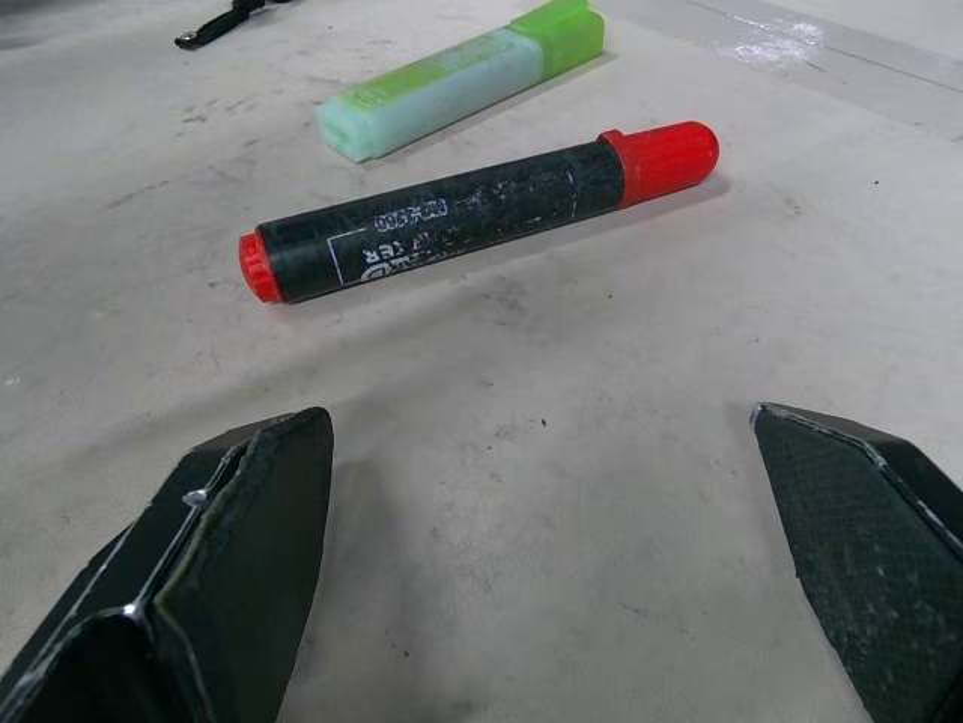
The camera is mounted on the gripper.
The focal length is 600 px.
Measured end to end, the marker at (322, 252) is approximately 0.12 meters.
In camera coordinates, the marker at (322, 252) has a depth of 0.13 meters.
